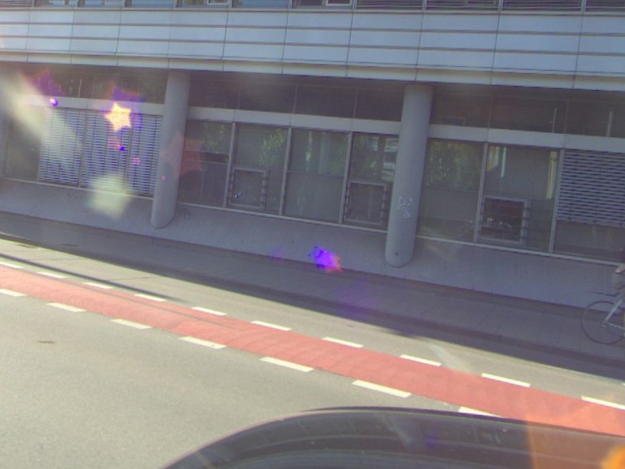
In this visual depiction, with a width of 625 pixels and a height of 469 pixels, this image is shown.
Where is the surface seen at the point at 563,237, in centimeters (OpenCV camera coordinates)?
(522, 4, 1584)

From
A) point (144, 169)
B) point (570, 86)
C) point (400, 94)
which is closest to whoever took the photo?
point (570, 86)

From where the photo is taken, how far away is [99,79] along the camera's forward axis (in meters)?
18.7

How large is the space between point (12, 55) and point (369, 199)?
414 inches

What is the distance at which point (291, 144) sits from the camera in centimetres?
1727

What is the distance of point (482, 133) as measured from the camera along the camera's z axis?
52.4 feet

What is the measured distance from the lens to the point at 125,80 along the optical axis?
18489 millimetres

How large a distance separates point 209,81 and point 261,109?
5.45 ft

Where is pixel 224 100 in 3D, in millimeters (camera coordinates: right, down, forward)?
(-2289, -3345, 17702)

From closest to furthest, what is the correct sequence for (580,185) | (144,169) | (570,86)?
(570,86) → (580,185) → (144,169)

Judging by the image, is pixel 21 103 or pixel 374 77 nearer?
pixel 374 77

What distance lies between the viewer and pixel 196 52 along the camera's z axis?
1646 cm

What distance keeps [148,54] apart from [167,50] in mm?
498

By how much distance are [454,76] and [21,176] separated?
41.1 ft

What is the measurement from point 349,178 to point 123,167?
622cm

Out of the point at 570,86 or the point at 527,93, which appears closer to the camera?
the point at 570,86

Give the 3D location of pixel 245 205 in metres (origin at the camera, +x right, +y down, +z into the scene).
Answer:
(-1.71, -0.71, 17.59)

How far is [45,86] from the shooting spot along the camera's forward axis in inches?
756

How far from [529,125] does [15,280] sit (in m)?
11.4

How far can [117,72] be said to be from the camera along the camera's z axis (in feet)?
59.6

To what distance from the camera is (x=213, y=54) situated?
1637cm

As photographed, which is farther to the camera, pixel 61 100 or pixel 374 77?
pixel 61 100

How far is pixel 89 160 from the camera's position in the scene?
18.6 meters
